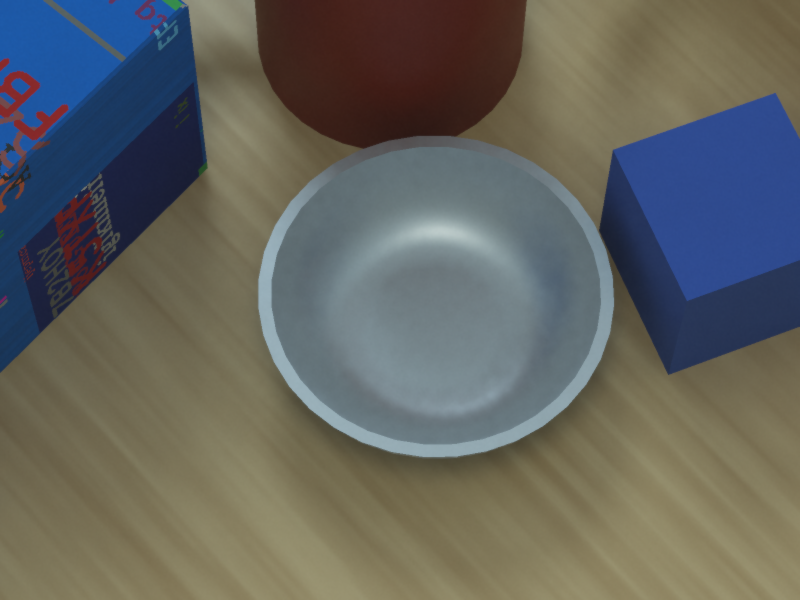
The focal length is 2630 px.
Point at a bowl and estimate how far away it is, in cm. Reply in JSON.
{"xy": [435, 296], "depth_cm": 62.4}
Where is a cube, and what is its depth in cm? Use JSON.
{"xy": [709, 231], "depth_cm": 59.1}
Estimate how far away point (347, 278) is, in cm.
62.5
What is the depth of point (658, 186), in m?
0.595
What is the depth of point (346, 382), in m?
0.613
